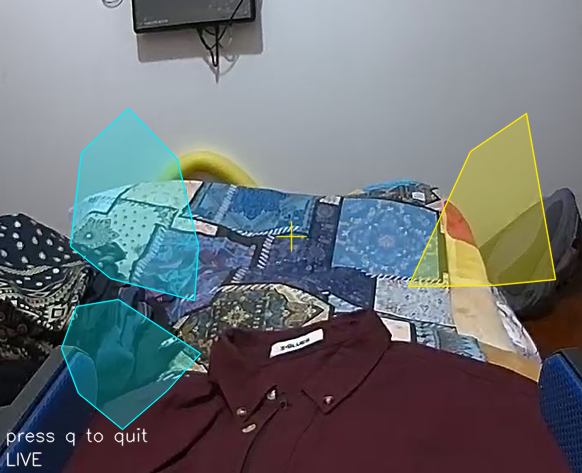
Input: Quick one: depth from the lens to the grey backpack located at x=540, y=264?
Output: The grey backpack located at x=540, y=264 sits about 1.53 m away.
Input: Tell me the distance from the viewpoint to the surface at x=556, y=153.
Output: Around 1.75 m.
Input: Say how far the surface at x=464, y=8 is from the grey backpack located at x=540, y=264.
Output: ~0.88 m
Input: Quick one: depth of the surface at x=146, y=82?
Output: The surface at x=146, y=82 sits about 1.64 m away.
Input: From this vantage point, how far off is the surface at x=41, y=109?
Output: Roughly 1.66 m from the viewpoint.
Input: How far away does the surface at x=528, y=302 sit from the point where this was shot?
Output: Looks like 1.53 m.
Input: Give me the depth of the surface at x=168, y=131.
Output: About 1.71 m from the camera.
